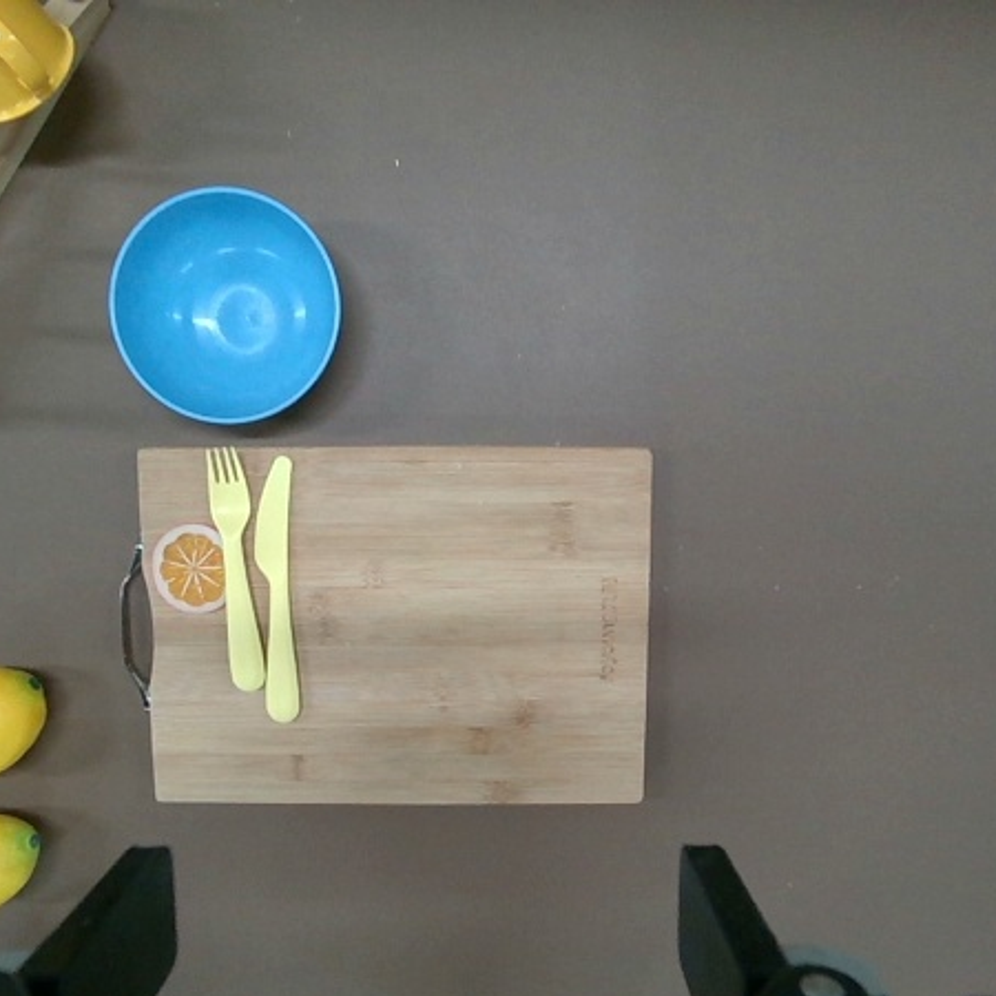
Operator: Required end-effector translation to the orange located at (189, 558) in millimetres? Reply in plain English.
Robot: About 181mm left, 16mm up and 393mm forward.
Operator: How far does the TCP still need to travel forward to reach the level of the cutting board located at (472, 581) in millimetres? Reply in plain English.
Robot: Roughly 396mm.
Operator: I need to line up with the cutting board located at (472, 581). How far sideways in millimetres? Reply in plain English.
Robot: Should be 3mm right.
